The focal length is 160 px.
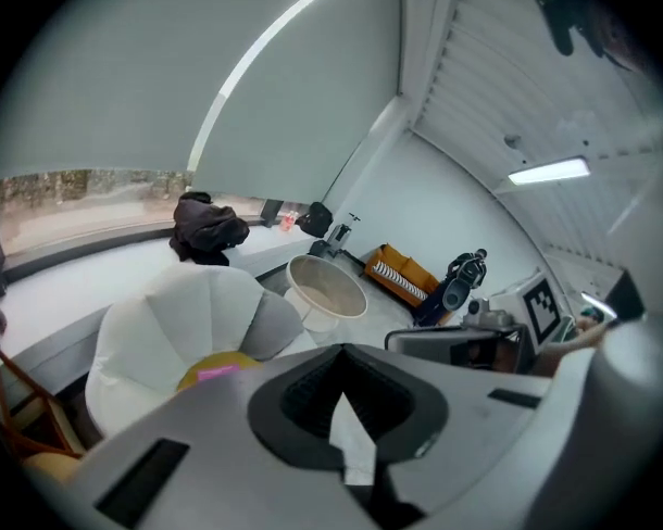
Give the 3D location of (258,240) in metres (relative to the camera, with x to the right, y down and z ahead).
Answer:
(-0.527, -0.175, 1.122)

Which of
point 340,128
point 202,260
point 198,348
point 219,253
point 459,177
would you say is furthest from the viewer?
point 459,177

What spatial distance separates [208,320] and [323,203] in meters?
1.906

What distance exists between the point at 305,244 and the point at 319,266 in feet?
1.964

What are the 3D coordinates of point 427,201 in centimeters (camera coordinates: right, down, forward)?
(169.6, -113.5, 254.1)

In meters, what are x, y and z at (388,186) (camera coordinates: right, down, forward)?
(1.000, -1.399, 2.642)

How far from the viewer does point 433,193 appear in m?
2.482

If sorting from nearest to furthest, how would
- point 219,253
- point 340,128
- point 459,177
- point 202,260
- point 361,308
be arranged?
1. point 202,260
2. point 219,253
3. point 361,308
4. point 340,128
5. point 459,177

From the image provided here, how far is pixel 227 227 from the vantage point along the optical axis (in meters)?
0.746

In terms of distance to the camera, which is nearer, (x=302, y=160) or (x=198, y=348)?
(x=198, y=348)

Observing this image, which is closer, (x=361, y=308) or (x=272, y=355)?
(x=272, y=355)

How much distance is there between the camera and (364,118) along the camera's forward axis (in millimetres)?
1392

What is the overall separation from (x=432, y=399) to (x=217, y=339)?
774mm

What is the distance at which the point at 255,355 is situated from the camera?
2.094 ft

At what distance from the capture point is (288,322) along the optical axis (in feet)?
2.386

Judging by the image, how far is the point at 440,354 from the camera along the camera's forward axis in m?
0.108

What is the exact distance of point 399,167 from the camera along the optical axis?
2519 mm

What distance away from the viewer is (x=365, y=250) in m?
3.050

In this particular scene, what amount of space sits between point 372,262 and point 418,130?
253.7 centimetres

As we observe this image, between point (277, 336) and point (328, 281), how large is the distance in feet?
2.474

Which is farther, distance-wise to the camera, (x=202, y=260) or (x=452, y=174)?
(x=452, y=174)

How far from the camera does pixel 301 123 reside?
82.8 centimetres

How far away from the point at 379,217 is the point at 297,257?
2.178m
